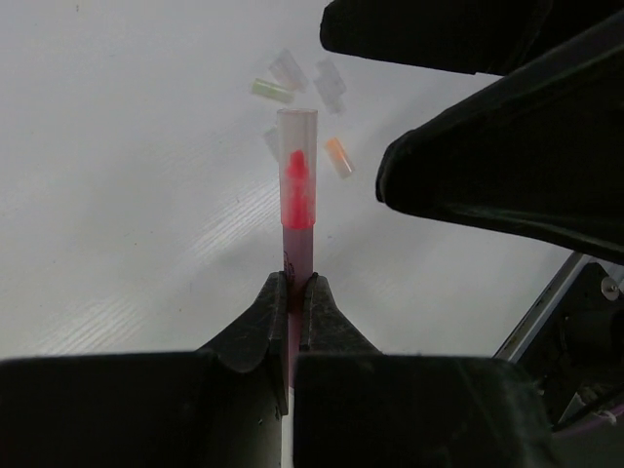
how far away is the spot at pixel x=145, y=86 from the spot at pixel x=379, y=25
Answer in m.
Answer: They're about 0.271 meters apart.
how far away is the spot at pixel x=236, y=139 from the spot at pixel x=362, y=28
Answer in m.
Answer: They're about 0.238 meters apart.
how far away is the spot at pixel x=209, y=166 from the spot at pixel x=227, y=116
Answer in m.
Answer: They're about 0.052 meters apart.
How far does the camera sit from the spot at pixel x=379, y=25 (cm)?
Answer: It's about 12.9 centimeters away.
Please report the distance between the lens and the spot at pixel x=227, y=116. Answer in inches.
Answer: Somewhere near 13.8 inches.
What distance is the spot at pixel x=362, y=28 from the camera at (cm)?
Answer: 12.9 centimeters.
